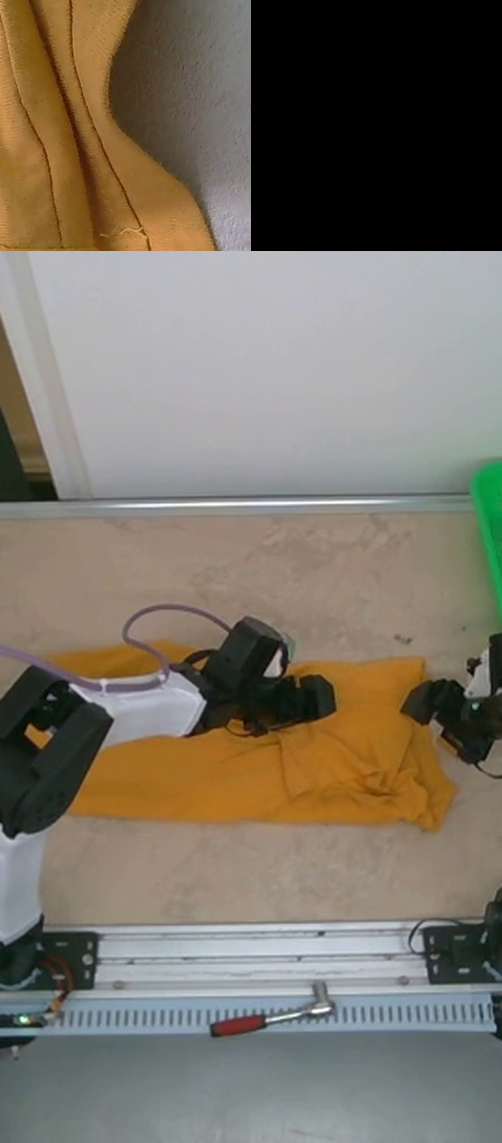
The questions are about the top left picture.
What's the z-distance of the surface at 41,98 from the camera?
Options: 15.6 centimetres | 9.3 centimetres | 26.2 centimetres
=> 9.3 centimetres
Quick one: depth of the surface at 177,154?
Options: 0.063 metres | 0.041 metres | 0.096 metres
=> 0.096 metres
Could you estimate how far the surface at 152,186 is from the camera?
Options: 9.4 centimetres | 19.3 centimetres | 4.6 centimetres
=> 9.4 centimetres
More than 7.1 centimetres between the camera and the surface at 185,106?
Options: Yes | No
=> Yes
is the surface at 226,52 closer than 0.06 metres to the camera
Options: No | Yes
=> No
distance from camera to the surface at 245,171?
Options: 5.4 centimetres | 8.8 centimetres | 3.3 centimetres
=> 8.8 centimetres
